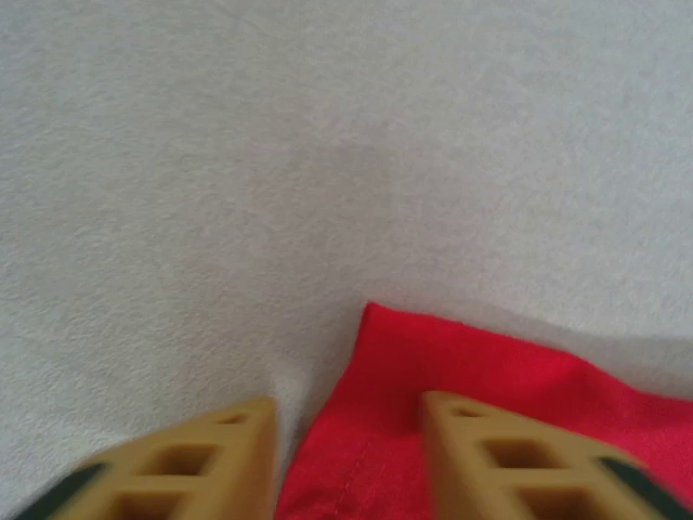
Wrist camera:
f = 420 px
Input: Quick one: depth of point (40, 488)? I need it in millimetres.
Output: 94 mm
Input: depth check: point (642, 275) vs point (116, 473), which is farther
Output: point (642, 275)
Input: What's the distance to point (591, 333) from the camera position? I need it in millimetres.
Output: 95 mm
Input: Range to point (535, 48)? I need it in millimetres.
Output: 86 mm
